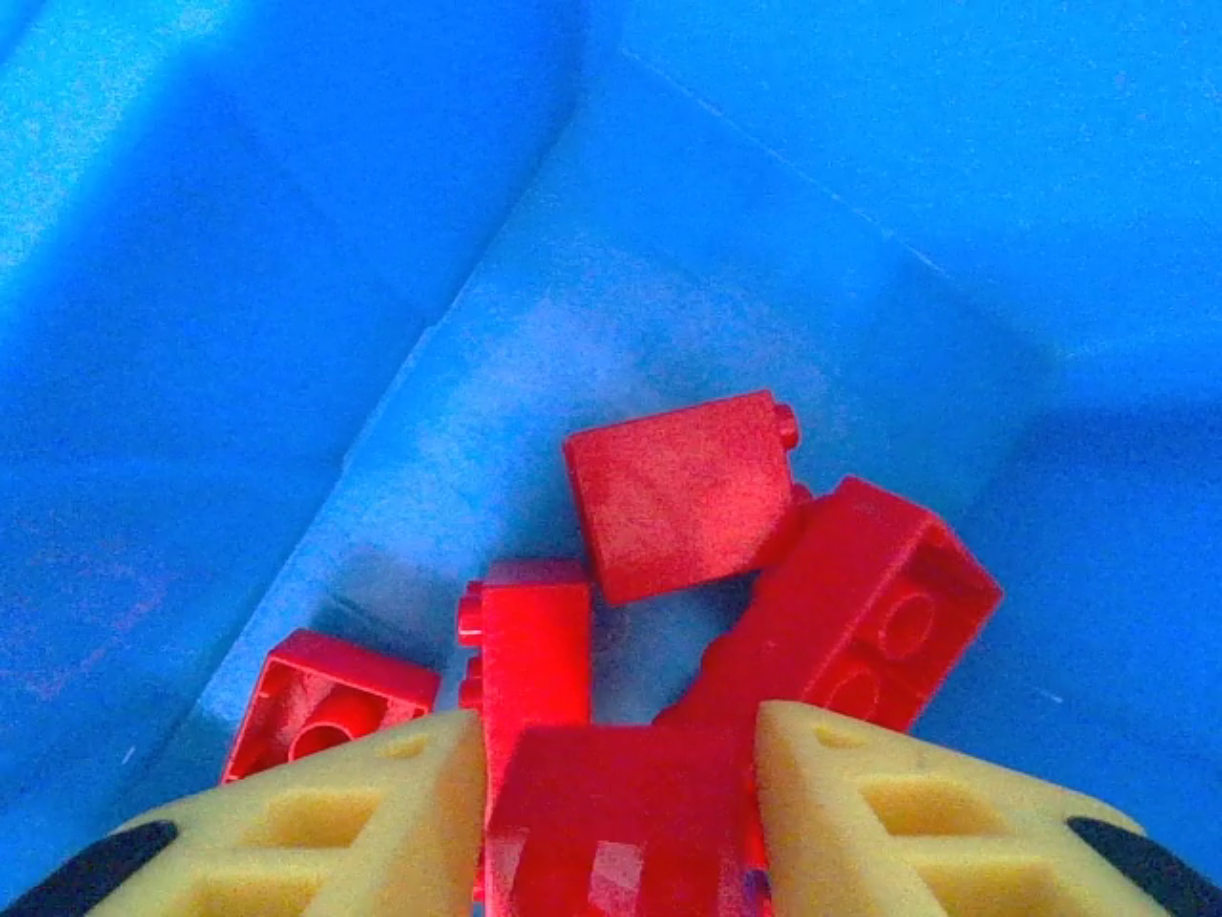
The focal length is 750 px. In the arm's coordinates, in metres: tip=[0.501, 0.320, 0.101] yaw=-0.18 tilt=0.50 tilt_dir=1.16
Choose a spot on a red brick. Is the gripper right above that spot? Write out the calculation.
Red brick: pixel (615, 826)
Spot straight below the gripper: (612, 716)
Offset right in the image: about -0.001 m
Offset up in the image: about -0.009 m
Image right, in the arm's axes = (cos(yaw), sin(yaw)) = (cos(-0.18), sin(-0.18)) = (0.984, -0.179)
Image up, in the arm's axes = (-sin(yaw), cos(yaw)) = (0.179, 0.984)
Move = offset right * image right + offset up * image up = -0.001 * (0.984, -0.179) + (-0.009) * (0.179, 0.984) = (-0.003, -0.009) m
Goal = tip + move = (0.501, 0.320) + (-0.003, -0.009) = (0.498, 0.311) m
Distance to move = sqrt((-0.003)^2 + (-0.009)^2) = 0.009 m
Lined up (within 0.02 m)? 0.009 < 0.02, so yes
